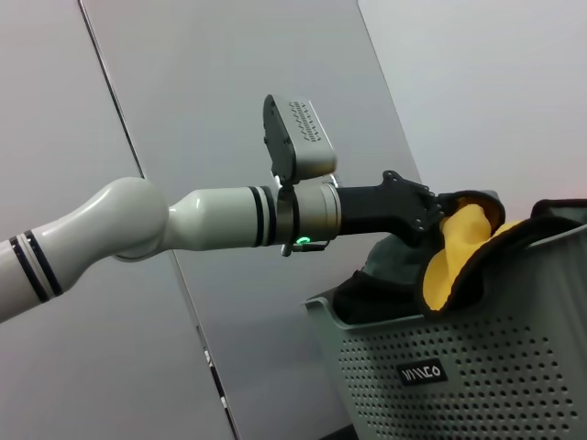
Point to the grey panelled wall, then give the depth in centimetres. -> (230, 92), 77.5cm
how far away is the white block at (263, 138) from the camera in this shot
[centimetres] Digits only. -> White block not found
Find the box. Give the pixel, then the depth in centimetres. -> (477, 368), 48.1cm
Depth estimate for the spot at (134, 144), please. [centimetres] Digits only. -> 72.6
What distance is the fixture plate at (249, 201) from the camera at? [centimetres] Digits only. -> Not visible
